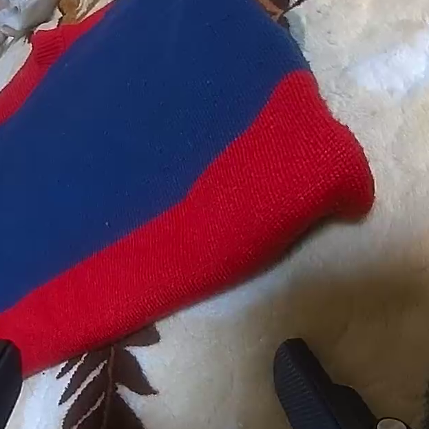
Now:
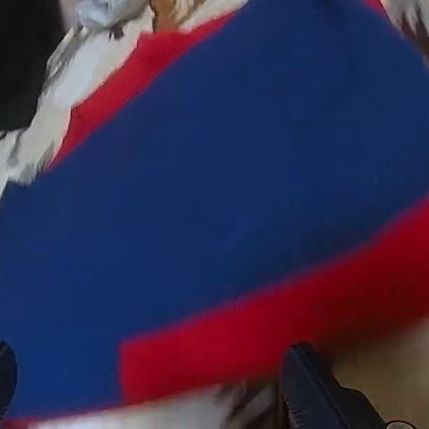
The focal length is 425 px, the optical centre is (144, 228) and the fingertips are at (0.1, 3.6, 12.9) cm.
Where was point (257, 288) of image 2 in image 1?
[95, 253]
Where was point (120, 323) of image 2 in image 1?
out of view
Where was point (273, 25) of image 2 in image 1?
[142, 3]
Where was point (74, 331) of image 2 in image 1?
out of view
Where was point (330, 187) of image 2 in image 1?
[157, 141]
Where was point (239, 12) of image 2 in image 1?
out of view
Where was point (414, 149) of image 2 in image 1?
[232, 87]
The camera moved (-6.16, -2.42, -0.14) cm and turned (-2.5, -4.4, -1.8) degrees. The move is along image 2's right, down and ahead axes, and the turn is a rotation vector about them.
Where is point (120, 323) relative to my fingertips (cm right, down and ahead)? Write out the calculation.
Match in image 1: out of view, so can't triangulate
Estimated depth ≈ 23.6 cm
Right of the camera = (x - centre x) * depth / focal length = (120 - 144) * 23.6 / 425 = -1.3 cm
Down from the camera = (y - centre y) * depth / focal length = (323 - 228) * 23.6 / 425 = 5.3 cm
From the fingertips = (right, down, depth) - fingertips = (-1.3, 5.3, 23.6) - (0.1, 3.6, 12.9) = (-1.4, 1.7, 10.7) cm
Between the fingers? no
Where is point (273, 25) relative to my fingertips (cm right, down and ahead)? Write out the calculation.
Match in image 1: (142, 3)
Lens distortion: too large to triangulate
Estimated depth ≈ 23.4 cm
Right of the camera ≈ 8.1 cm
Down from the camera ≈ -12.7 cm
From the fingertips = (right, down, depth) - fingertips = (8.1, -12.7, 23.4) - (0.1, 3.6, 12.9) = (8.0, -16.3, 10.5) cm
Between the fingers? no
